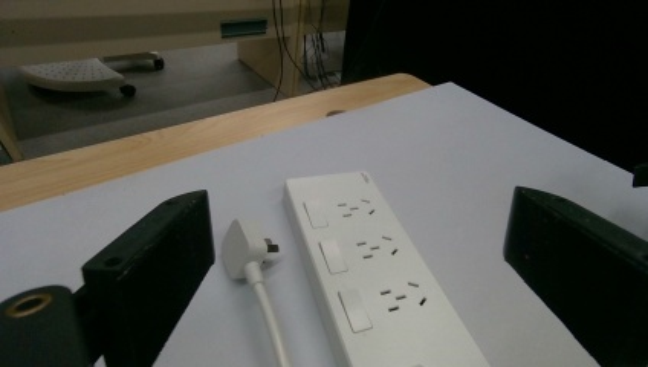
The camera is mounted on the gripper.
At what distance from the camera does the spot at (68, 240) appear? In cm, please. 25.7 cm
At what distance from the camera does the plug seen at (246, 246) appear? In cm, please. 23.3 cm
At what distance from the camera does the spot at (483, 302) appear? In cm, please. 26.6 cm
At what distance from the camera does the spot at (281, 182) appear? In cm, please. 34.0 cm
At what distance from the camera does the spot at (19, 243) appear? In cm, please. 25.0 cm
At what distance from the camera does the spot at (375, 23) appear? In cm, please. 131.6 cm
